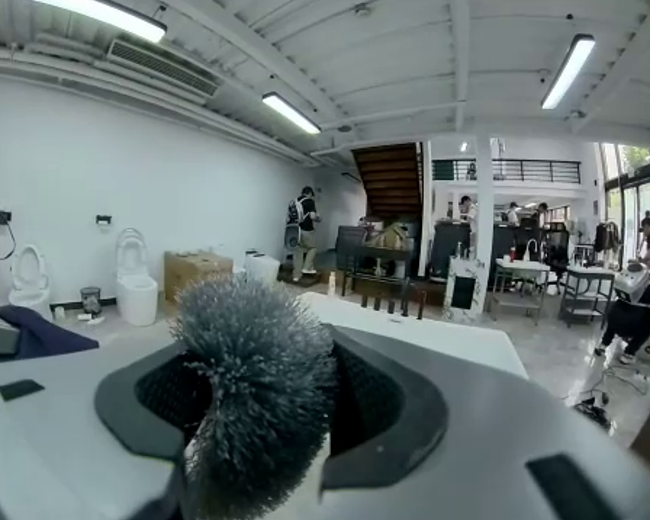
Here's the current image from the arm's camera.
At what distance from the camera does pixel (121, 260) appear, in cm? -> Depth: 173.6 cm.
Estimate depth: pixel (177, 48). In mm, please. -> 1096 mm or so.
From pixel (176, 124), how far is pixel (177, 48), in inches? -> That's roughly 44.5 in.
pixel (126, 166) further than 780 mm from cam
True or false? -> True.
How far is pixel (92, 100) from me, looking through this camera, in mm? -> It's about 1073 mm away.
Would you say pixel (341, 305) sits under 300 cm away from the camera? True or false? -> True.
